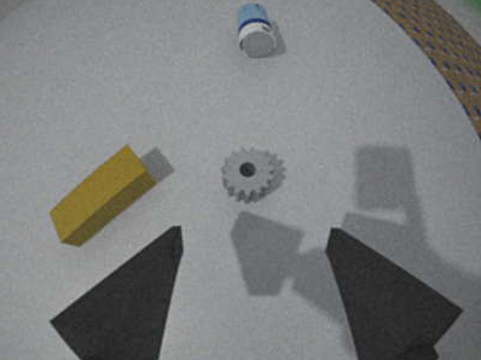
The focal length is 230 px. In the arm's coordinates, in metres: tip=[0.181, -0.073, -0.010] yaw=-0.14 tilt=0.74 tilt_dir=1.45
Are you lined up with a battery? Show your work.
Battery: at (255, 30)
Where the gripper would land if it went straight down: (251, 249)
Gap right in the image: about 0.005 m
Gap up in the image: about 0.171 m
Image right, in the arm's axes = (cos(yaw), sin(yaw)) = (cos(-0.14), sin(-0.14)) = (0.990, -0.140)
Image up, in the arm's axes = (-sin(yaw), cos(yaw)) = (0.140, 0.990)
Move = gap right * image right + gap up * image up = 0.005 * (0.990, -0.140) + 0.171 * (0.140, 0.990) = (0.029, 0.169) m
New position = tip + move = (0.181, -0.073) + (0.029, 0.169) = (0.210, 0.096) m
Length of the move = sqrt(0.029^2 + 0.169^2) = 0.171 m
Lined up (within 0.02 m)? 0.171 >= 0.02, so no
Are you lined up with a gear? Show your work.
Gear: at (247, 169)
Where the gripper would land if it went straight down: (251, 249)
Gap right in the image: about -0.004 m
Gap up in the image: about 0.049 m
Image right, in the arm's axes = (cos(yaw), sin(yaw)) = (cos(-0.14), sin(-0.14)) = (0.990, -0.140)
Image up, in the arm's axes = (-sin(yaw), cos(yaw)) = (0.140, 0.990)
Move = gap right * image right + gap up * image up = -0.004 * (0.990, -0.140) + 0.049 * (0.140, 0.990) = (0.003, 0.049) m
New position = tip + move = (0.181, -0.073) + (0.003, 0.049) = (0.184, -0.024) m
Length of the move = sqrt(0.003^2 + 0.049^2) = 0.049 m
Lined up (within 0.02 m)? 0.049 >= 0.02, so no
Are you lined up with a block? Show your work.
Block: at (100, 197)
Where the gripper would land if it went straight down: (251, 249)
Gap right in the image: about -0.094 m
Gap up in the image: about 0.024 m
Image right, in the arm's axes = (cos(yaw), sin(yaw)) = (cos(-0.14), sin(-0.14)) = (0.990, -0.140)
Image up, in the arm's axes = (-sin(yaw), cos(yaw)) = (0.140, 0.990)
Move = gap right * image right + gap up * image up = -0.094 * (0.990, -0.140) + 0.024 * (0.140, 0.990) = (-0.090, 0.037) m
New position = tip + move = (0.181, -0.073) + (-0.090, 0.037) = (0.091, -0.036) m
Length of the move = sqrt((-0.090)^2 + 0.037^2) = 0.097 m
Lined up (within 0.02 m)? 0.097 >= 0.02, so no
